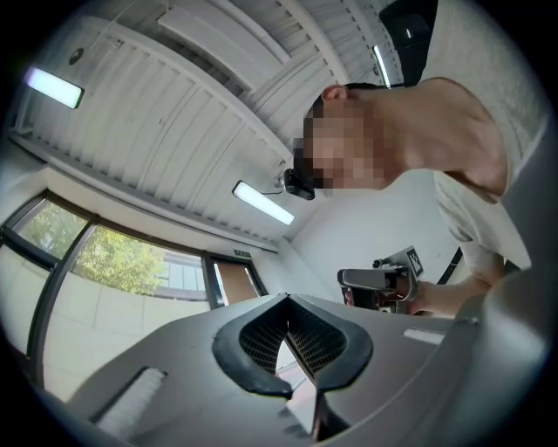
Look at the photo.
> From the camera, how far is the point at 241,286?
174.3 cm from the camera.
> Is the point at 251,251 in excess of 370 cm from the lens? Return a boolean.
False
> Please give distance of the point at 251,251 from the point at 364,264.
It comes to 189.2 cm.
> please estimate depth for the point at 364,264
163.8 cm or so.
